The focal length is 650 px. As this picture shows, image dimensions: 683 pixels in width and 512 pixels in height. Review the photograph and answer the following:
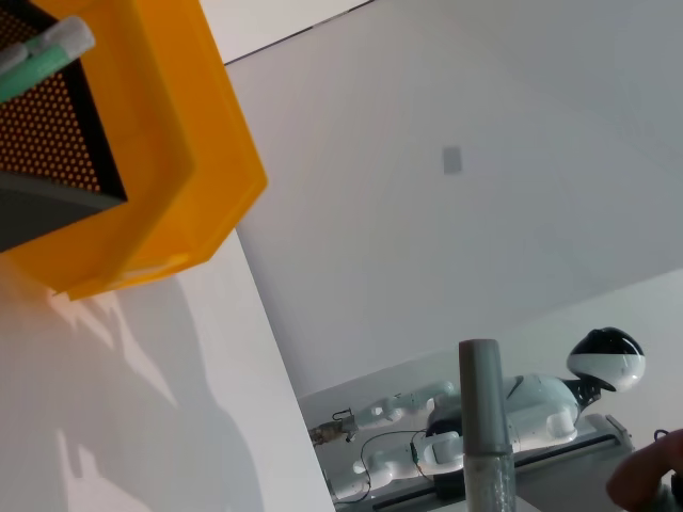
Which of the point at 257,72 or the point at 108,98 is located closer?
the point at 108,98

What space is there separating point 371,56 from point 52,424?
0.560m

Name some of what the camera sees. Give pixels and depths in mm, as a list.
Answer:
- yellow trash can (193, 160): 297 mm
- holder (48, 140): 247 mm

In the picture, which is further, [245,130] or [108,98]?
[245,130]

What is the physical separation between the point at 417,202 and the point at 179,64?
38.7 centimetres

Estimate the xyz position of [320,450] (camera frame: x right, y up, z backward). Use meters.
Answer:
(-0.048, -0.697, -2.365)

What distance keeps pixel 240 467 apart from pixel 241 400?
7.0 centimetres

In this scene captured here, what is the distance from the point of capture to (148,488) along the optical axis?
0.390 metres

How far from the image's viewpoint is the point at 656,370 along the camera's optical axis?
7.836 ft

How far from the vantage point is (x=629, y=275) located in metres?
0.729

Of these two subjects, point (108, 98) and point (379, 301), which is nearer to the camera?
point (108, 98)

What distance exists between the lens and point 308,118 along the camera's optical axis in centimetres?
76.6

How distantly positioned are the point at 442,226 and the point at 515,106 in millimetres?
157

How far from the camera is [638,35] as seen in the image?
27.84 inches

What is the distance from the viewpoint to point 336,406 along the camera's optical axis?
2461 mm

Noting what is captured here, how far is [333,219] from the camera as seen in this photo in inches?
30.31

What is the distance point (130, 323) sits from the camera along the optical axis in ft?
1.447

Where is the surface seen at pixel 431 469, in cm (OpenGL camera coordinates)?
(26.2, -56.7, -175.3)
